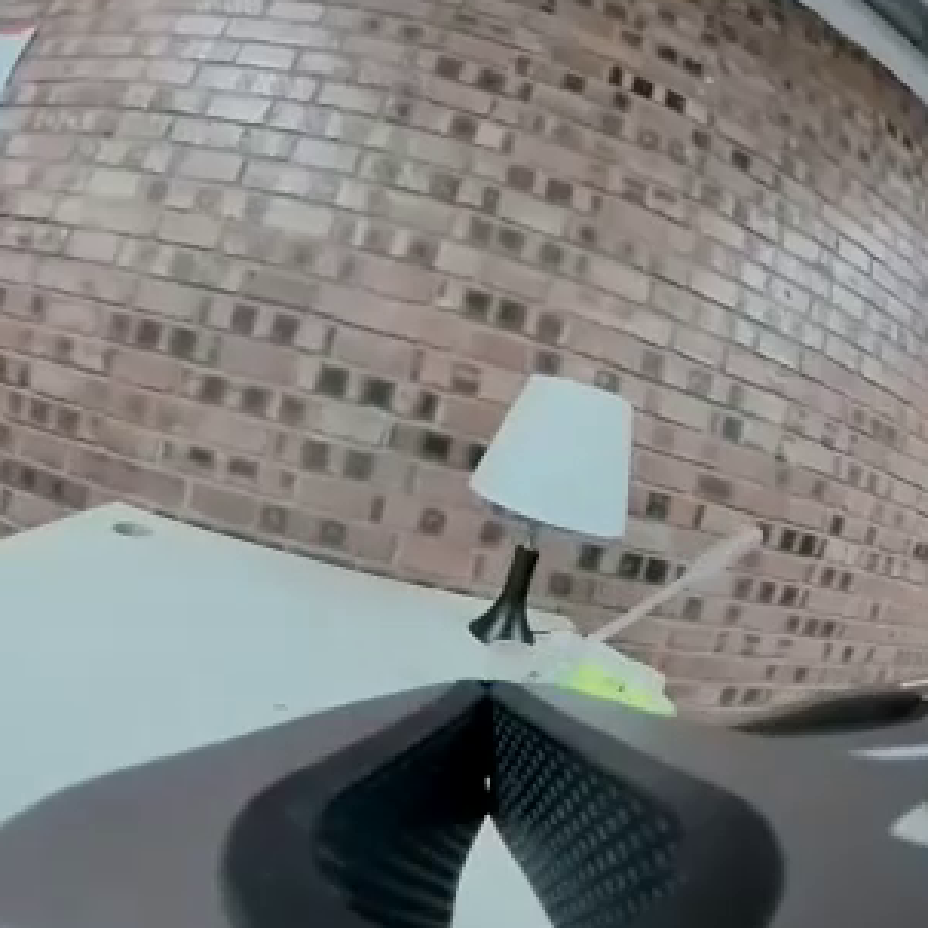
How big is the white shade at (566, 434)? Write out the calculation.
Real size: about 16.6 cm
Opposite edges: (542, 521), (581, 386)
Apparent size = sqrt((581 - 542)^2 + (521 - 386)^2) = 141 px
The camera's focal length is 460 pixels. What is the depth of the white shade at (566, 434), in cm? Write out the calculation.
Depth = focal length * real size / apparent size = 460 * 16.6 / 141 = 54.2 cm
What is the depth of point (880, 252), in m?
0.864
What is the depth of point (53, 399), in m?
0.632
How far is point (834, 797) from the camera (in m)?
0.050
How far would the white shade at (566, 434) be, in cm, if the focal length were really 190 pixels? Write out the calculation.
Depth = focal length * real size / apparent size = 190 * 16.6 / 141 = 22.4 cm
